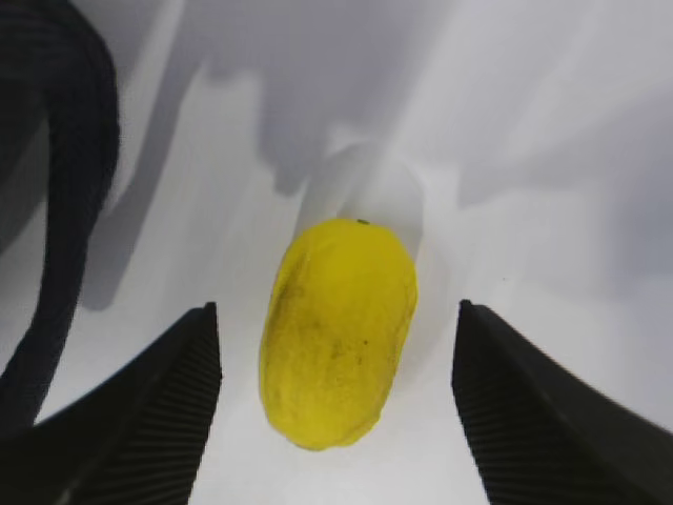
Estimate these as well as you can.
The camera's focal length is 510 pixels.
Tell me how far into the scene the spot at (x=529, y=128) sits, measured from the camera. Answer in millimetres. Reply in plain English.

Approximately 171 millimeters.

Distance from the spot at (x=498, y=443) to the lemon at (x=339, y=332), in millimetres? Reply in plain English.

That's roughly 54 millimeters.

The spot at (x=281, y=144) is how far from the spot at (x=529, y=416), in millimetres? Reply in plain English.

Best guess: 126 millimeters.

Depth of the lemon at (x=339, y=332) from the viewer, in millimetres? Reply in plain English.

Close to 139 millimeters.

Roughly how much farther back than the spot at (x=529, y=416) is the spot at (x=403, y=284), in millimetres? Reply in plain English.

About 70 millimeters.

closer one? the spot at (x=498, y=443) / the spot at (x=380, y=115)
Reply in plain English.

It looks like the spot at (x=498, y=443) is nearer.

